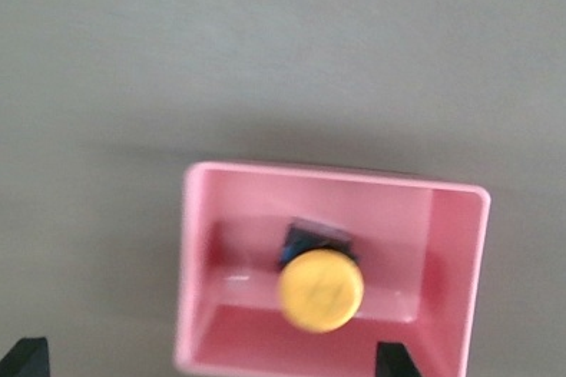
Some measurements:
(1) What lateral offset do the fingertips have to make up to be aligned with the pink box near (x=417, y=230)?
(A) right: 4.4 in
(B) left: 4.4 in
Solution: (A)
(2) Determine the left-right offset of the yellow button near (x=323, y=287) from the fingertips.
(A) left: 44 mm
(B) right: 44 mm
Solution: (B)
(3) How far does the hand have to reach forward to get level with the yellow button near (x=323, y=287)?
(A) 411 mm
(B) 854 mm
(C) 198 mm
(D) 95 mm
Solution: (D)
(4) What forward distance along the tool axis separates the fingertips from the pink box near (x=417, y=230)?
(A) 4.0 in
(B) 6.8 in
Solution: (B)
